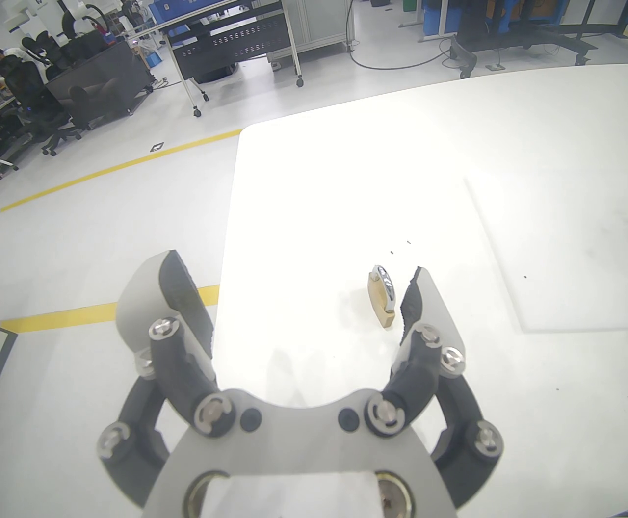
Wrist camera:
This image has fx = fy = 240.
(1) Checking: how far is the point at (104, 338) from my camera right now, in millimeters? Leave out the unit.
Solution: 1099
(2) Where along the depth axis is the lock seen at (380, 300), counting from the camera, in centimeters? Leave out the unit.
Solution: 20.4
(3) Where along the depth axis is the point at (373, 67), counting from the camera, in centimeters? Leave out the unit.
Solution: 228.4
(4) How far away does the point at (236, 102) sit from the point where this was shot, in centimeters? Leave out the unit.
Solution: 245.5
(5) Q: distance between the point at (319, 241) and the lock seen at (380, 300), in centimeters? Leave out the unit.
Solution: 11.7
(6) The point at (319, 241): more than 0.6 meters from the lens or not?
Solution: no
